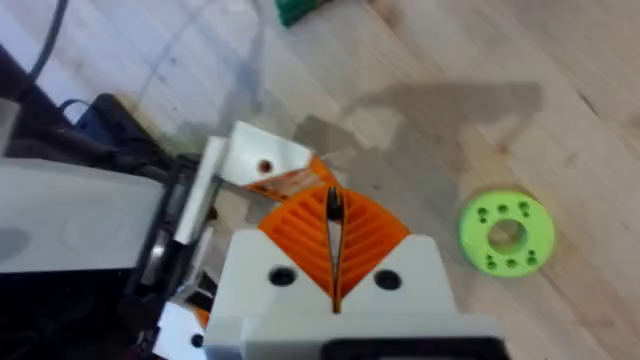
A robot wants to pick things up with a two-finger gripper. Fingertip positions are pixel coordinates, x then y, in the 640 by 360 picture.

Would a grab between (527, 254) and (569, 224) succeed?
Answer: No

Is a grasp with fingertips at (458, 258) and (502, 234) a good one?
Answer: Yes

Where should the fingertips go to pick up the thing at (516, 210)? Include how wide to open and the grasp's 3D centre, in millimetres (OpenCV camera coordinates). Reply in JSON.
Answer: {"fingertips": [[506, 228], [550, 200]], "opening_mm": 49, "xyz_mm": [207, 40, 372]}

